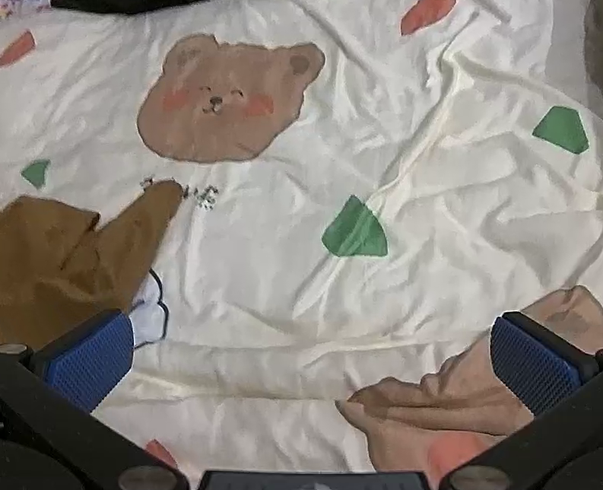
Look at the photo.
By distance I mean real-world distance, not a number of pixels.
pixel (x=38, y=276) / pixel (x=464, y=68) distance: 46.8 cm.
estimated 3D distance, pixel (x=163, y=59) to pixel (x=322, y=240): 36.4 cm.
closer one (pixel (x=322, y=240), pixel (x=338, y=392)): Pixel (x=338, y=392).
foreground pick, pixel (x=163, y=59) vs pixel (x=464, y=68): Pixel (x=464, y=68).
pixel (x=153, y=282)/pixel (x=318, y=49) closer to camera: Pixel (x=153, y=282).
